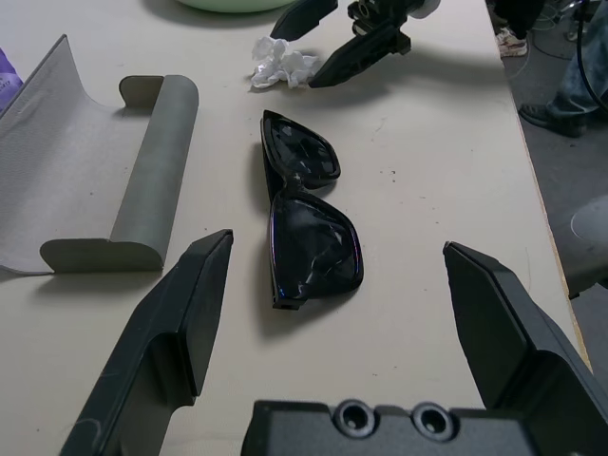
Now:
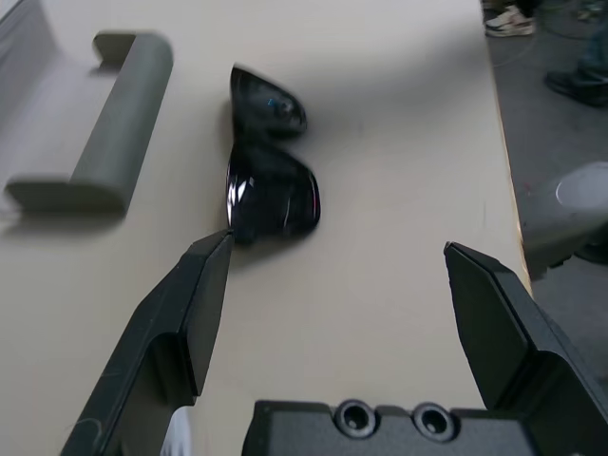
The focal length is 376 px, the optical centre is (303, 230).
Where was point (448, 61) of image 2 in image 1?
[471, 101]
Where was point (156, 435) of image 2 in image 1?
on the gripper
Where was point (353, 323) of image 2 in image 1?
[407, 390]
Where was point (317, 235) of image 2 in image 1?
[360, 291]
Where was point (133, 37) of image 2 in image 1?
[160, 81]
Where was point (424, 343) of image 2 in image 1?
hidden
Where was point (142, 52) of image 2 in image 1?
[170, 98]
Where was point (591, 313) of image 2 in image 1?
[596, 333]
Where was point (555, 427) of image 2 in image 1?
on the gripper
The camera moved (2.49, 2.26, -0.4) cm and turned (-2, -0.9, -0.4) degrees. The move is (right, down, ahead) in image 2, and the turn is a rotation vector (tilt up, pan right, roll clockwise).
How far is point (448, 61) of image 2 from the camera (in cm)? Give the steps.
Match in image 1: (471, 101)
Lens distortion: small
With the camera's turn undone = (471, 101) rotated by (2, 0.9, 0.4) degrees = (481, 86)
Disparity in x = 481 - 448 = 33 px
Pixels from centre = 481 - 303 = 178 px
Depth = (focal length * move right - pixels from centre * move ahead) / disparity = (376 * 2.49 - 178 * (-0.4)) / 33 = (936.24 - (-71.2)) / 33 = 1007.44 / 33 = 30.5 cm
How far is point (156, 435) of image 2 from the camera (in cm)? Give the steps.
Match in image 1: it moves with the camera, so can't triangulate
Estimated depth: about 7.7 cm
